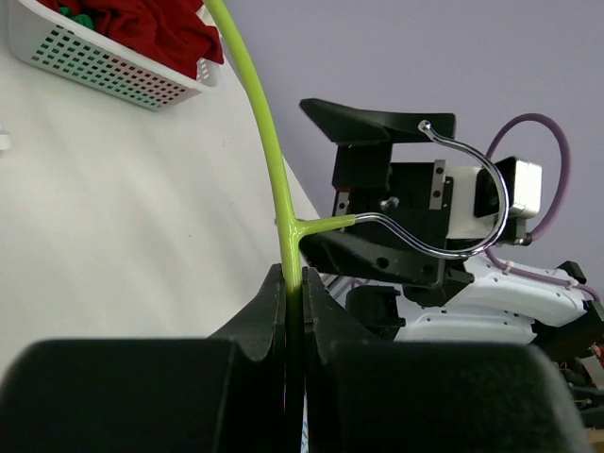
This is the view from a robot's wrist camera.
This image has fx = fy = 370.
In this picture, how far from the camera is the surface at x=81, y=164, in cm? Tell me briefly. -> The surface at x=81, y=164 appears at a camera distance of 41.9 cm.
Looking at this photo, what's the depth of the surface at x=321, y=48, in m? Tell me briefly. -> Measured from the camera, the surface at x=321, y=48 is 0.788 m away.
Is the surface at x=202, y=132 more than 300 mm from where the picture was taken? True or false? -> True
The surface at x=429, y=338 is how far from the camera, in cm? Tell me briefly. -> In this image, the depth of the surface at x=429, y=338 is roughly 50.4 cm.
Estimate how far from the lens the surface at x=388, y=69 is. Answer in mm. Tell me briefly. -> The distance from the camera to the surface at x=388, y=69 is 739 mm.
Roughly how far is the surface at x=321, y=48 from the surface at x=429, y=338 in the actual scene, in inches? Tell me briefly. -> The distance separating the surface at x=321, y=48 and the surface at x=429, y=338 is roughly 24.6 in.
